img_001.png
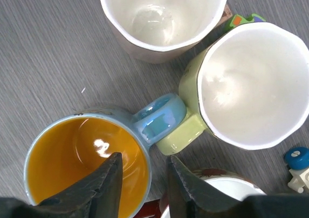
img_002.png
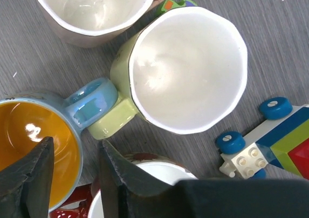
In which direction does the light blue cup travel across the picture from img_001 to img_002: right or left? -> Left
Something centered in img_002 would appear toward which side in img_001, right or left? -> Right
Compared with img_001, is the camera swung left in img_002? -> No
